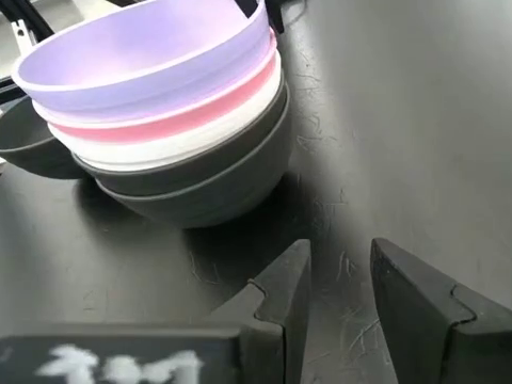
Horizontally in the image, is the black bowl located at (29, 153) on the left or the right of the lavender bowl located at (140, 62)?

left

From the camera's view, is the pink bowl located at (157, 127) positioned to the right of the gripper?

no

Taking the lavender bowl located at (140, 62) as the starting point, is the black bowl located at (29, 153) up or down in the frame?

down

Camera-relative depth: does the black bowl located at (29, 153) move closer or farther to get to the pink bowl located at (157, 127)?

closer

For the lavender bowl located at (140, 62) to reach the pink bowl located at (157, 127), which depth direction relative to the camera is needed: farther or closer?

closer

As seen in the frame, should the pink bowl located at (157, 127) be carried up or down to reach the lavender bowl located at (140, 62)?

up

